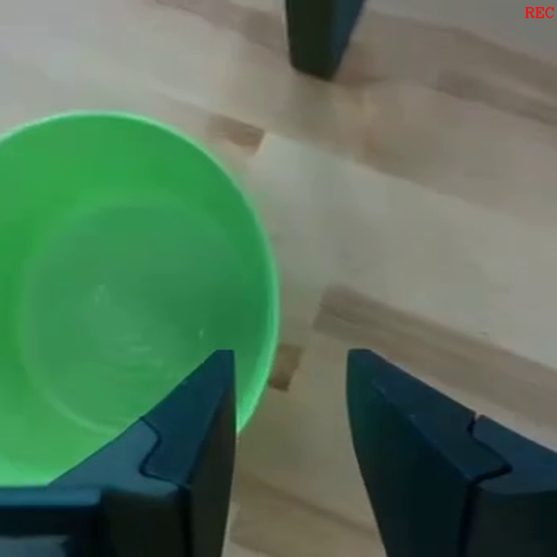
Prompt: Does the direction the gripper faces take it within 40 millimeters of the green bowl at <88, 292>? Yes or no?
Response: No

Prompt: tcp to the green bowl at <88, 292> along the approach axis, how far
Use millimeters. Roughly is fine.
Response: 93

